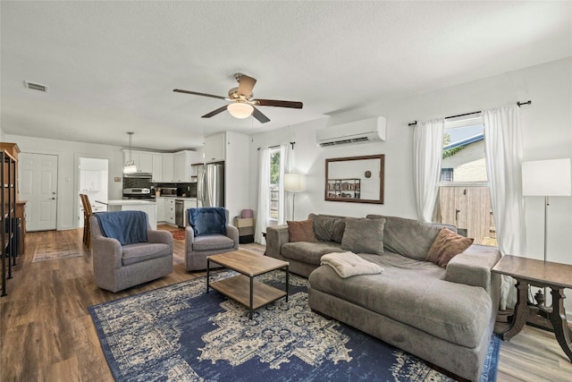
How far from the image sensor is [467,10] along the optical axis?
1765mm

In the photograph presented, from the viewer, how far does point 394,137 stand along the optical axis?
3.56 m

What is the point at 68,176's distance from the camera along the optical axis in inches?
269

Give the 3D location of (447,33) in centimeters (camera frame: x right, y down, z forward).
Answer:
(129, -126, 202)

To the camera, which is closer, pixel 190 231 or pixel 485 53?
pixel 485 53

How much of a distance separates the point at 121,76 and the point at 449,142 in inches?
156

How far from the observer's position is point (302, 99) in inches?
139

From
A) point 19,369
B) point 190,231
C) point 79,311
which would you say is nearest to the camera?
point 19,369

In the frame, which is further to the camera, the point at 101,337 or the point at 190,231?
the point at 190,231

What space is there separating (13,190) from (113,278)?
7.76ft

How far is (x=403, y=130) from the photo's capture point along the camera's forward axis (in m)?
3.48

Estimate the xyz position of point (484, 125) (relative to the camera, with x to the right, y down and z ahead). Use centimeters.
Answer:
(221, -73, 281)

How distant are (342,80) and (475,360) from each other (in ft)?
8.99

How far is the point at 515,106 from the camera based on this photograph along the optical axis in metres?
2.63

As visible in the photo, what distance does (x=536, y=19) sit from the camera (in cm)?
186

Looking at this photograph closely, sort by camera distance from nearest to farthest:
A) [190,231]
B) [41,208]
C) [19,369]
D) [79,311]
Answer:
[19,369], [79,311], [190,231], [41,208]

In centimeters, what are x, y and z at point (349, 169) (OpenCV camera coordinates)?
(102, -35, 408)

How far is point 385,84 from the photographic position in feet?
9.96

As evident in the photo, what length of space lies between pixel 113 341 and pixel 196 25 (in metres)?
2.57

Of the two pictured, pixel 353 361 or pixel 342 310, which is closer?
pixel 353 361

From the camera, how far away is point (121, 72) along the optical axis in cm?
273

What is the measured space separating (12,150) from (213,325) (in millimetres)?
4716

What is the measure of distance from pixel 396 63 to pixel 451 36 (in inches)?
20.9
